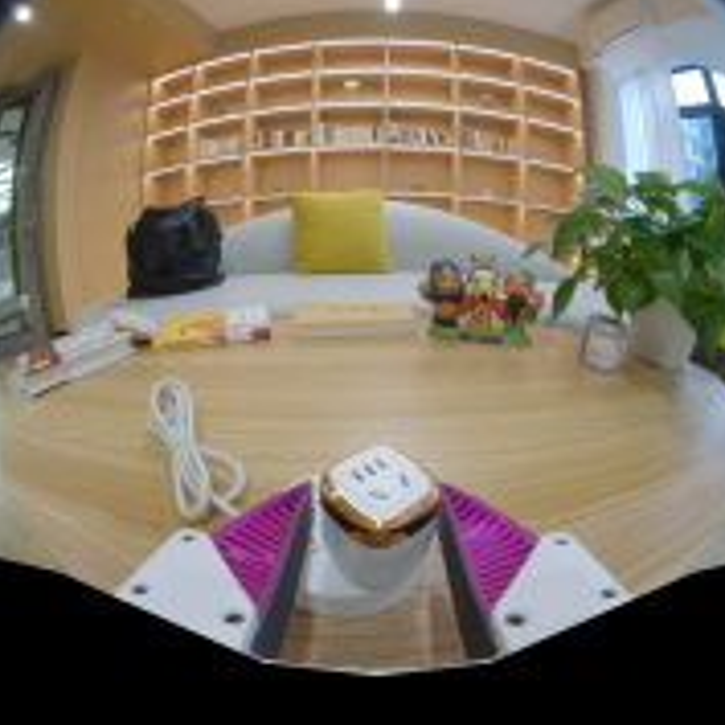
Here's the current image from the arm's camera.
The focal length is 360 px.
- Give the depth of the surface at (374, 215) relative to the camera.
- 1394mm, roughly.
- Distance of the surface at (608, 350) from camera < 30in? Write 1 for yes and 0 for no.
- 1
